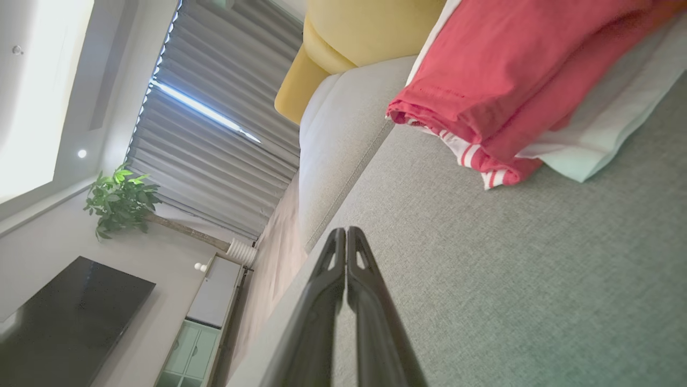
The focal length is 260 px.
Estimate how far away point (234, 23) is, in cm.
299.0
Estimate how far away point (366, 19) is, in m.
0.677
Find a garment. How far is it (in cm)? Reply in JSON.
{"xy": [499, 91], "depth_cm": 13.0}
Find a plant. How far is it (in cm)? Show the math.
Location: (121, 199)
Endpoints: (116, 168), (126, 230)
Size in the image = √((126 − 116)² + (230 − 168)²) = 63 px
Physical size ≈ 71.0 cm
Depth = focal length × physical size ÷ size in the image = 260 × 71.0 ÷ 63 = 293.0 cm
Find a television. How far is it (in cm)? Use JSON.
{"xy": [65, 317], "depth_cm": 194.3}
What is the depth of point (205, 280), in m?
2.664
